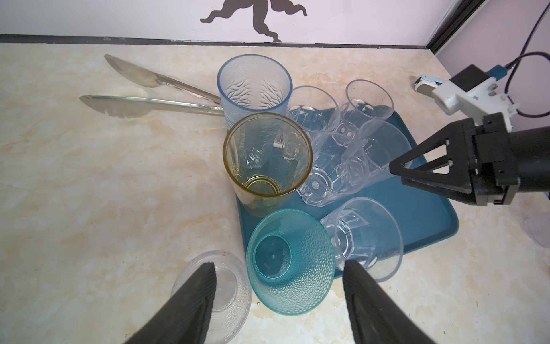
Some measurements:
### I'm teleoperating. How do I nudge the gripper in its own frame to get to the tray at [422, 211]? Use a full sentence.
The TCP reaches the tray at [422, 211] after a tool-frame translation of 0.265m right, 0.141m down and 0.213m forward.

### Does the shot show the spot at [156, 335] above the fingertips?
No.

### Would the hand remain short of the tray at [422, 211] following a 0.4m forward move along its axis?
no

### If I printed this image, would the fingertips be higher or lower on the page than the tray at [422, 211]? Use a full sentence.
The fingertips are lower in the image.

